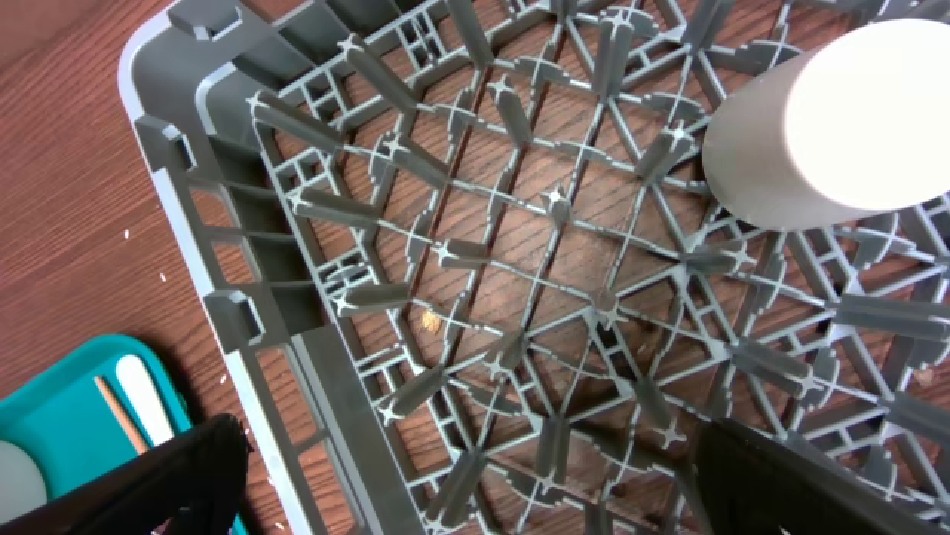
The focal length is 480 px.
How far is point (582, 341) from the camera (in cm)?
27.3
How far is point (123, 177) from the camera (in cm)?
35.6
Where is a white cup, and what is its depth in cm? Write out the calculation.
Position in the image: (826, 143)
Opposite edges: (814, 51), (856, 217)
Apparent size = sqrt((856 - 814)^2 + (217 - 51)^2) = 171 px
Real size ≈ 5.7 cm
Depth = focal length * real size / apparent size = 480 * 5.7 / 171 = 16.0 cm
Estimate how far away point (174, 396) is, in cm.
32.6
